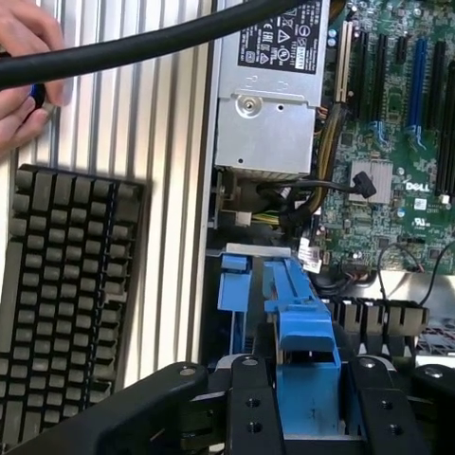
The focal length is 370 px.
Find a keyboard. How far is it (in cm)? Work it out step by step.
Position in the image: (74, 225)
Edge pixels: (0, 308), (124, 325)
Size in pixels = √((124 − 0)² + (325 − 308)²) = 125 px
Real size ≈ 12.2 cm
Distance from the camera = focal length × real size ÷ size in pixels = 370 × 12.2 ÷ 125 = 36.1 cm
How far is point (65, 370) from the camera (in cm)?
38.2
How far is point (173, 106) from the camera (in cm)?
39.9
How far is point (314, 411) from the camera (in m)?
0.110
